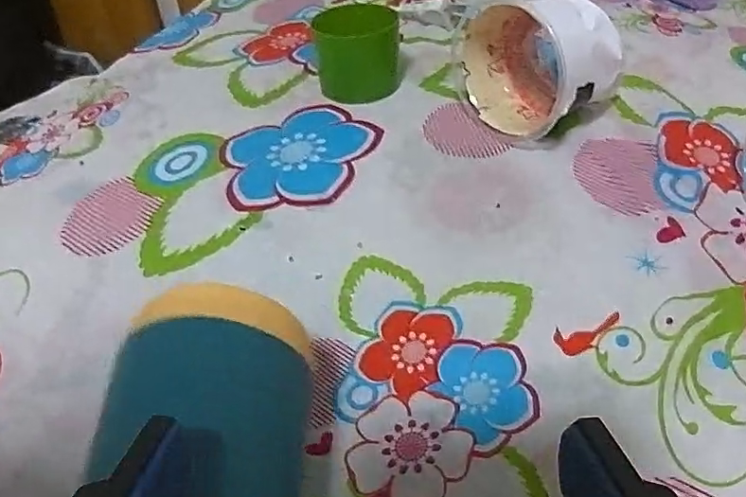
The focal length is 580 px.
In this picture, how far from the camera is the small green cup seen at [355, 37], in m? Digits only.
0.302
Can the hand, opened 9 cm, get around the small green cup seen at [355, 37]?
Yes.
